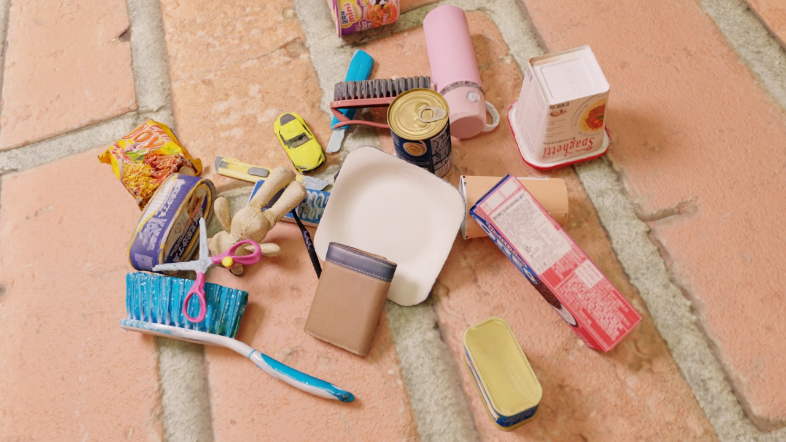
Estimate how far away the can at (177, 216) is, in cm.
74.0
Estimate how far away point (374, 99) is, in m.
0.753
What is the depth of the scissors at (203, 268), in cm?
67.2
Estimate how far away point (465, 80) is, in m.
0.763
